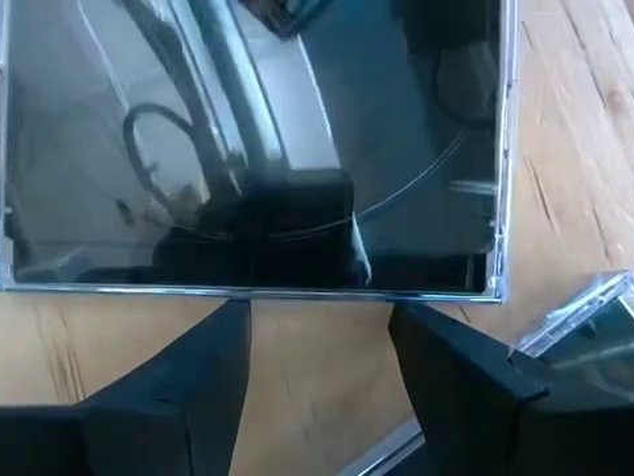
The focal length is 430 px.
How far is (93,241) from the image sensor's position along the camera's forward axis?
9.2 cm

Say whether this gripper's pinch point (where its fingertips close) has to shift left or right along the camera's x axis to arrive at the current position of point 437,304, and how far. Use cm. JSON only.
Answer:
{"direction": "right", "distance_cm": 2.6}

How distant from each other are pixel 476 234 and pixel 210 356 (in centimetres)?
6.6

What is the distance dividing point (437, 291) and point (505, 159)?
0.04 metres

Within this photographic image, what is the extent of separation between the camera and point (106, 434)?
0.121 ft

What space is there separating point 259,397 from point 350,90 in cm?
7.3

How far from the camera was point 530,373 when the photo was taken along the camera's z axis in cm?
6.7

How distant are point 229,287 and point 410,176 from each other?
4.9 cm

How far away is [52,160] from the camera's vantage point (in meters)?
0.09

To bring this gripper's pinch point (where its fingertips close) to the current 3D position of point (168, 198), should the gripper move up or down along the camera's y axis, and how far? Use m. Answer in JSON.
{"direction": "up", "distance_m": 0.028}

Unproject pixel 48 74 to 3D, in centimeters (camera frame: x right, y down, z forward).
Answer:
(-6.2, -3.7, 9.3)

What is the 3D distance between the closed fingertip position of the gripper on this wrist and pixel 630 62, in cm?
10.6

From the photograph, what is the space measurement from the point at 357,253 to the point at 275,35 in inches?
2.13

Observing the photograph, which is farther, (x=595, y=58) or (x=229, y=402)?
(x=595, y=58)

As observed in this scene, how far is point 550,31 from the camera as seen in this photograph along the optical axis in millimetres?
120

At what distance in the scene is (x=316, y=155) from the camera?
3.88 inches

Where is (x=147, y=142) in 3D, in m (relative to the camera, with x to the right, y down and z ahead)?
(-0.039, -0.022, 0.095)

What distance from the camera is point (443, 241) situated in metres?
0.10

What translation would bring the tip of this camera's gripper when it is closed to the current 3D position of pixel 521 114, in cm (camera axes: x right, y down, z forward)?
(5.1, -5.1, 0.5)

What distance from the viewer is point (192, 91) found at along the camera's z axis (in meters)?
0.10

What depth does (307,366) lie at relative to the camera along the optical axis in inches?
3.84

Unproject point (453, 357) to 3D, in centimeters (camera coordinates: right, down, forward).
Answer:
(2.4, 2.1, 7.7)

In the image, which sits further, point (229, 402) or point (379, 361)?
point (379, 361)

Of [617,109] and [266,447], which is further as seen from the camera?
[617,109]

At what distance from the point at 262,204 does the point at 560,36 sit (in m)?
0.09
